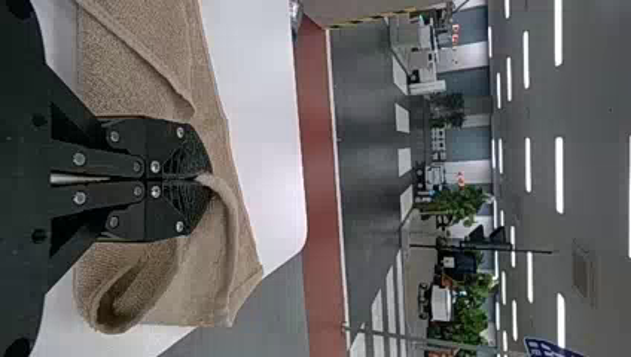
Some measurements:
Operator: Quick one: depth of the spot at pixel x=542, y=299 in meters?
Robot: 6.64 m
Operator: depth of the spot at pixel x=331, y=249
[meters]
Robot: 3.02 m
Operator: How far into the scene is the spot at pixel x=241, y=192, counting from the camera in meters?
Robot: 0.40 m
